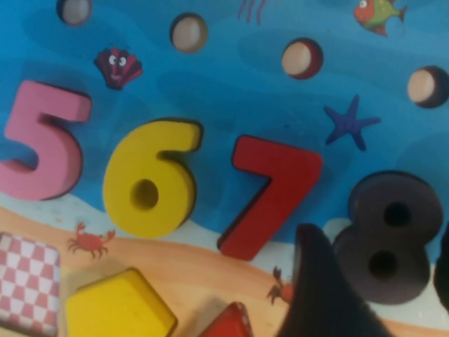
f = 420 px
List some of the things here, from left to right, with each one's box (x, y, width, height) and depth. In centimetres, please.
checkered block: [0, 233, 60, 103], 15.4 cm
pink number five: [0, 81, 91, 120], 13.8 cm
blue puzzle board: [0, 0, 449, 242], 13.5 cm
yellow pentagon block: [66, 269, 111, 68], 14.0 cm
yellow number six: [103, 120, 99, 118], 14.0 cm
red number seven: [218, 136, 104, 124], 12.8 cm

